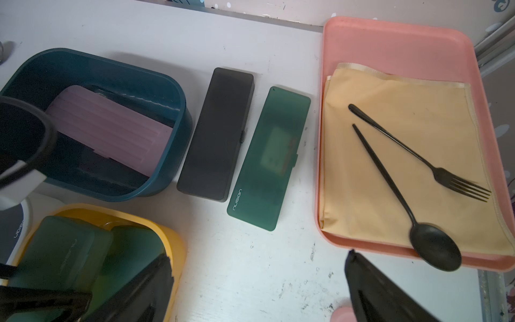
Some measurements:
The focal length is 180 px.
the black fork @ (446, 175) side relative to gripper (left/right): right
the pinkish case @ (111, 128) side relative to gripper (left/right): left
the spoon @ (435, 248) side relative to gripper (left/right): right
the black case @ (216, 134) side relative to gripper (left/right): left
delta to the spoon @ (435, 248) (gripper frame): right by 22.3 cm, down by 10.9 cm, forward by 9.7 cm
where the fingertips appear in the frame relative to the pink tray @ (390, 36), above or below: below
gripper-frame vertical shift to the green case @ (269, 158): down by 2.8 cm
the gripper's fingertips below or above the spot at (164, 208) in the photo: below
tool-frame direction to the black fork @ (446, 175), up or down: down
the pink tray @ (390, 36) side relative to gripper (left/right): right
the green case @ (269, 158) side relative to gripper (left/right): right
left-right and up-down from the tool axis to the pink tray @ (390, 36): right by 24.9 cm, up by 13.0 cm
